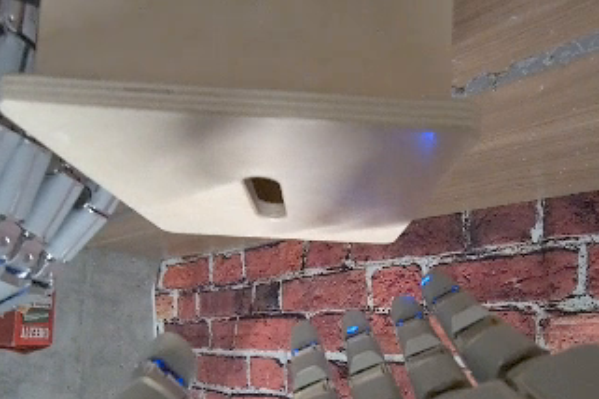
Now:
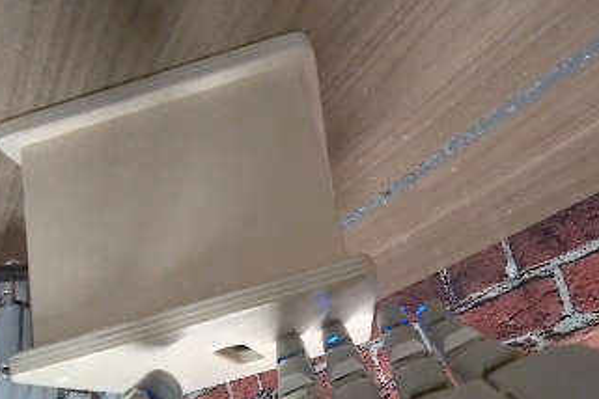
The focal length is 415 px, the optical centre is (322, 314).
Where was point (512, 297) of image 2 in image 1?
[528, 261]
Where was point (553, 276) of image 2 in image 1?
[577, 253]
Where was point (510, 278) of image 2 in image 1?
[532, 241]
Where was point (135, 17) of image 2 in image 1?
out of view
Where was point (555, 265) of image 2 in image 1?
[583, 242]
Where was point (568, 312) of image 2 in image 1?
[579, 292]
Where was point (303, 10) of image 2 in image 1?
out of view
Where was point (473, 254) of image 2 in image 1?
[503, 204]
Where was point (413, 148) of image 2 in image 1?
[515, 38]
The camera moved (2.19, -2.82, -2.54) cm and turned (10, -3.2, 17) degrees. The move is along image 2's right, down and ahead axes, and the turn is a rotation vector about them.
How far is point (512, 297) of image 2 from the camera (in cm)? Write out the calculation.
Same point in image 1: (528, 261)
Lens distortion: small
Corrected for the turn = (528, 261) rotated by (-10, 3.2, -17) degrees = (539, 270)
Disparity in x = 539 - 512 = 27 px
Pixels from centre = 539 - 322 = 217 px
Depth = (focal length × move right - pixels from centre × move ahead) / disparity = (415 × 2.19 - 217 × (-2.54)) / 27 = (908.85 - (-551.18)) / 27 = 1460.03 / 27 = 54.1 cm
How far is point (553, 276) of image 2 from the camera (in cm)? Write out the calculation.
Same point in image 1: (577, 253)
Lens distortion: small
Corrected for the turn = (577, 253) rotated by (-10, 3.2, -17) degrees = (584, 248)
Disparity in x = 584 - 553 = 31 px
Pixels from centre = 584 - 322 = 262 px
Depth = (focal length × move right - pixels from centre × move ahead) / disparity = (415 × 2.19 - 262 × (-2.54)) / 31 = (908.85 - (-665.48)) / 31 = 1574.33 / 31 = 50.8 cm
